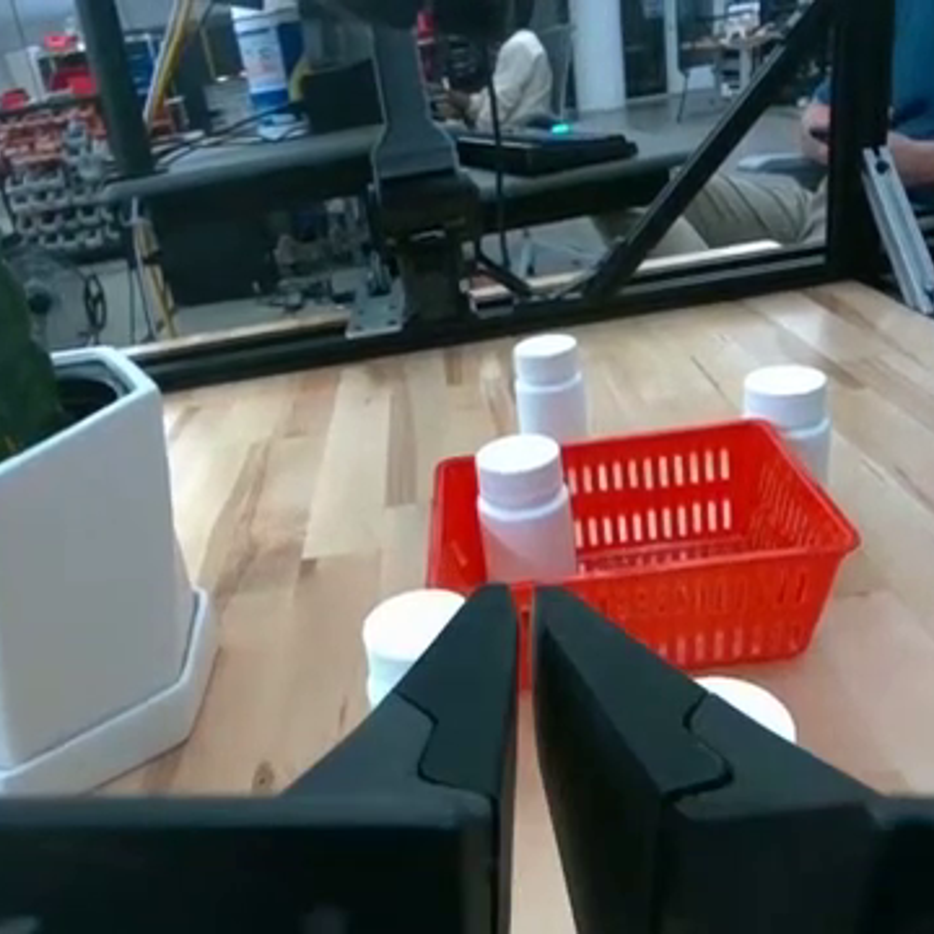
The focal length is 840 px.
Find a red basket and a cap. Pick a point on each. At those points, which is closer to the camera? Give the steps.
Red basket: at (688, 592), depth ≈ 31.2 cm
Cap: at (782, 387), depth ≈ 39.3 cm
Depths: 31.2 < 39.3
Closer to the camera: red basket
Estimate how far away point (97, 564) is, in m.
0.310
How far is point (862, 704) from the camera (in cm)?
30.6
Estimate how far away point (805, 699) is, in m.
0.314
